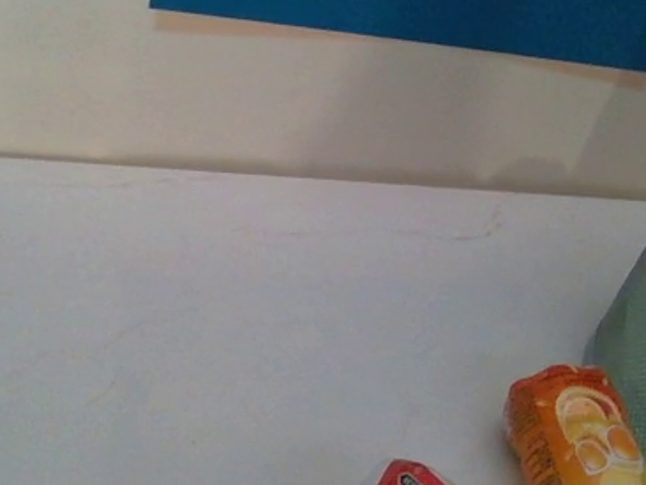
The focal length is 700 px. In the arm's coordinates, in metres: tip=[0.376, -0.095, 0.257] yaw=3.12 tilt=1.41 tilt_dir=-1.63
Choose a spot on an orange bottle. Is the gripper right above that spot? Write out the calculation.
Orange bottle: pixel (585, 484)
Spot straight below the gripper: below the picture
Gap right in the picture ≈ 0.180 m
Gap up in the picture ≈ 0.134 m
Picture right, in the arm's axes = (cos(yaw), sin(yaw)) = (cos(3.12), sin(3.12)) = (-1.000, 0.022)
Picture up, in the arm's axes = (-sin(yaw), cos(yaw)) = (-0.022, -1.000)
Move = gap right × picture right + gap up × picture up = 0.180 × (-1.000, 0.022) + 0.134 × (-0.022, -1.000) = (-0.183, -0.130) m
New position = tip + move = (0.376, -0.095) + (-0.183, -0.130) = (0.193, -0.225) m
Length of the move = √((-0.183)² + (-0.130)²) = 0.224 m
Lined up (within 0.02 m)? 0.224 ≥ 0.02, so no
